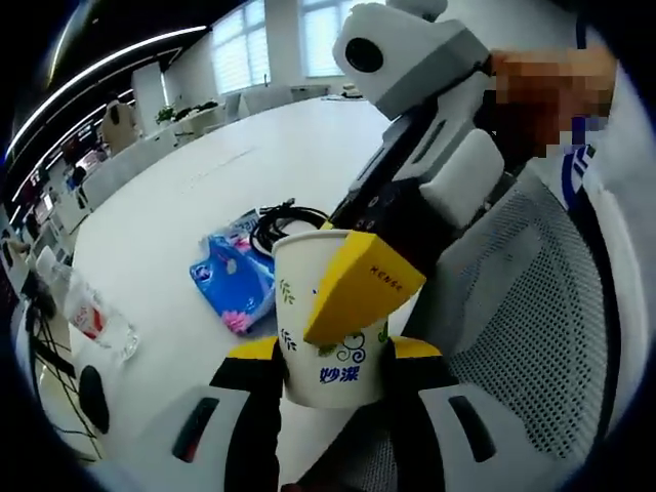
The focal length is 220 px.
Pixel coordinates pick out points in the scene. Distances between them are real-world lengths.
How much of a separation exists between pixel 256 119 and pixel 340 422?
1237mm

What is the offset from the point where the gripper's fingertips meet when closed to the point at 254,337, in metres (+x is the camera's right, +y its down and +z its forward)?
(-0.074, 0.039, 0.061)

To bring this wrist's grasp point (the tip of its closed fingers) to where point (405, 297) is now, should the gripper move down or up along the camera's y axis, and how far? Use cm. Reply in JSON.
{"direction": "up", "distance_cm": 3.2}

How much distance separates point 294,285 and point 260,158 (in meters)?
0.525

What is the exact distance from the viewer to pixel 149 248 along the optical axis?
0.296 metres

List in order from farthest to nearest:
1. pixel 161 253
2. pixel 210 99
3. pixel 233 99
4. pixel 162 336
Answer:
pixel 210 99 > pixel 233 99 > pixel 161 253 > pixel 162 336

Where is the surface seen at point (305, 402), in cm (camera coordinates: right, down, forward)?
(-1.3, 7.1, 7.8)

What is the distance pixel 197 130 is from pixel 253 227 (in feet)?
12.402

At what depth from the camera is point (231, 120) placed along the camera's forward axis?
2.170 meters

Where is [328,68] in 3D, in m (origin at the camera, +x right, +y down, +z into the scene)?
(-0.076, -2.264, 2.100)

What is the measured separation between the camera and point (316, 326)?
0.244ft

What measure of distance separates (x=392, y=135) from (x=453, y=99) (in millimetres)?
49

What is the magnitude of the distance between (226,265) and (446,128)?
24.9 centimetres

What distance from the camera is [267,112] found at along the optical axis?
1.109 meters

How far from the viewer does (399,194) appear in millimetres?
65

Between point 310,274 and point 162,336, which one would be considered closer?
point 310,274

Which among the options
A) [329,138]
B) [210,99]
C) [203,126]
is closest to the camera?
[329,138]

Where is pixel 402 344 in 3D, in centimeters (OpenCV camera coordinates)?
(3.2, 4.8, 9.2)

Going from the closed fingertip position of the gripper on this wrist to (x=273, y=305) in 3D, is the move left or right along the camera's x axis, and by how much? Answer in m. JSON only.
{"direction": "left", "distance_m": 0.053}

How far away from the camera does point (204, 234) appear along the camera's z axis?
31.2 centimetres

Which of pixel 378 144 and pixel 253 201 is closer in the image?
pixel 253 201

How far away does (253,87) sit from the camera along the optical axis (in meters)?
2.811

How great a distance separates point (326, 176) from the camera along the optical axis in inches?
16.35

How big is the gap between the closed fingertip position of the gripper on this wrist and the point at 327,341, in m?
0.049

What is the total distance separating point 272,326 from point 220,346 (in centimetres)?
6.5

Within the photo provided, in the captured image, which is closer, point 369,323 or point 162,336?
point 369,323

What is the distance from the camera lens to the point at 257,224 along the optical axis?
0.290m
